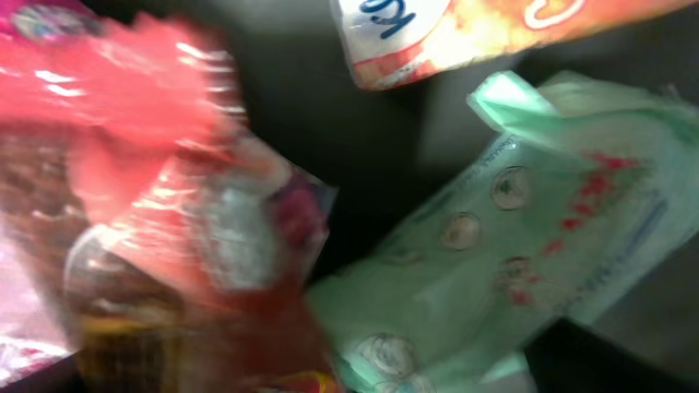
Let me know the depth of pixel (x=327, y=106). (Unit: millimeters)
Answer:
104 mm
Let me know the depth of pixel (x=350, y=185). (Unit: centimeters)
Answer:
11.0 cm
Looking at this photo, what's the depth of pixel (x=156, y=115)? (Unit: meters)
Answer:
0.076 m
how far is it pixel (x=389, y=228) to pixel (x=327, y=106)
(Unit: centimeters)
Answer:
4.2 cm
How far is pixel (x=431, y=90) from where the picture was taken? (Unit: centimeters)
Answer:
10.0 cm
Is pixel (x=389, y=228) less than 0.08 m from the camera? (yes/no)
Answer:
No
